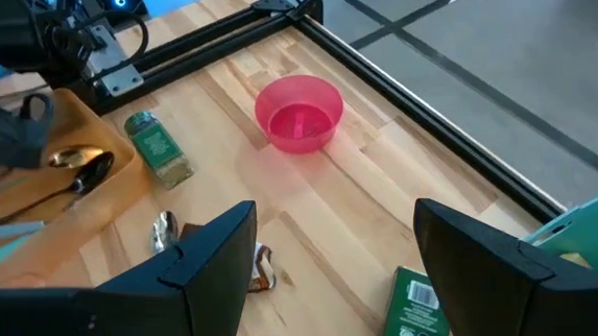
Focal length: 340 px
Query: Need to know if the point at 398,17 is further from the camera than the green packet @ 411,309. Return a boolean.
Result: true
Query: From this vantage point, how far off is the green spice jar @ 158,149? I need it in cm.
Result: 42.5 centimeters
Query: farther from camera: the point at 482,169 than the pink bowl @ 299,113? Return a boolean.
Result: false
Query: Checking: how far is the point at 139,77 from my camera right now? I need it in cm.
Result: 52.8 centimeters
